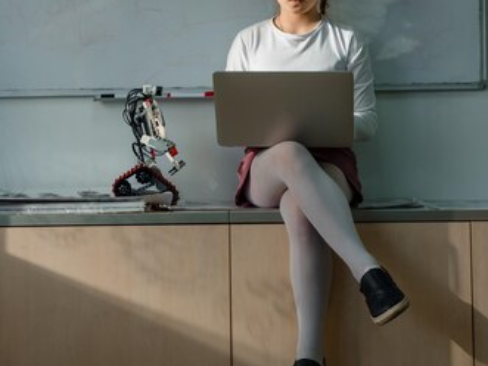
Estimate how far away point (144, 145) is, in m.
2.504
